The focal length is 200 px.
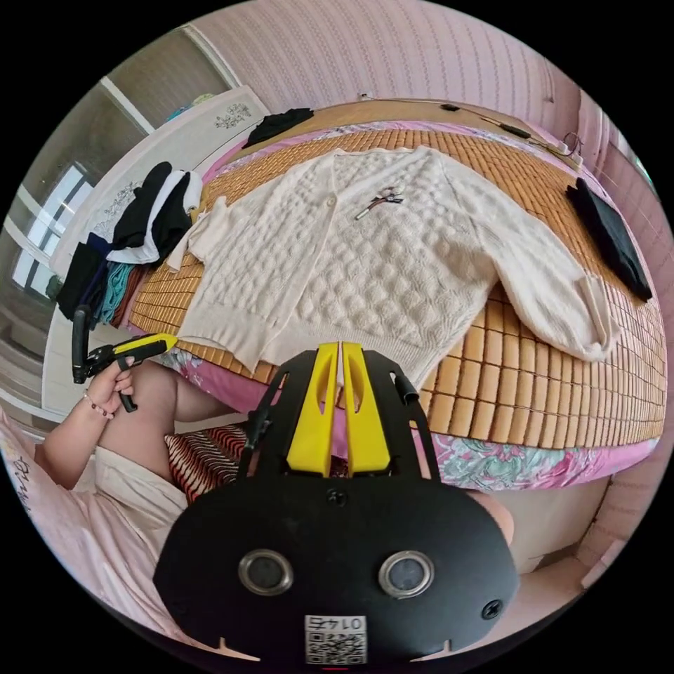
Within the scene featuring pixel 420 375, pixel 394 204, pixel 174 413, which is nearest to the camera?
pixel 420 375

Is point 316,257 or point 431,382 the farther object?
point 316,257

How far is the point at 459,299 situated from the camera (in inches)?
8.45

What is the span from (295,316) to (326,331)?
0.179 feet

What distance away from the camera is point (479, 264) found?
0.207m

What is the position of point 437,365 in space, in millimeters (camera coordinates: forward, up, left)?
(214, -25, -114)

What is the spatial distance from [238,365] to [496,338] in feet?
1.220

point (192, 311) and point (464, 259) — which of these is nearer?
point (464, 259)

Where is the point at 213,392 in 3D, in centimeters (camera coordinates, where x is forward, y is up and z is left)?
(33.8, -9.6, 24.9)

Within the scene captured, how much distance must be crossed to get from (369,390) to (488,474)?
24.2 cm

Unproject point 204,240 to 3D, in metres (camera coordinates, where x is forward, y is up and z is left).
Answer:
(0.401, 0.269, 0.350)

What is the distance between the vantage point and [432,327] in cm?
21.9

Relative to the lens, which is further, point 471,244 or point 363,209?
point 363,209

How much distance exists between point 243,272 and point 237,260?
0.145 ft

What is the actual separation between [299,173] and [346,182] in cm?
15.8

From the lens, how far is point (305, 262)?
30.3cm

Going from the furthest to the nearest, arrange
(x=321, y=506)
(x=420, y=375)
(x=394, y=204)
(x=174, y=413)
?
1. (x=174, y=413)
2. (x=394, y=204)
3. (x=420, y=375)
4. (x=321, y=506)

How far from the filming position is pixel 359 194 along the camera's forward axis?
336 mm

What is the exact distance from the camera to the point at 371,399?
8.0 centimetres

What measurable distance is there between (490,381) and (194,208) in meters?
0.956

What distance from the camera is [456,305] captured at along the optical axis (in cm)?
21.4

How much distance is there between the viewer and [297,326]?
0.274m

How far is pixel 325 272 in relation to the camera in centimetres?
28.7
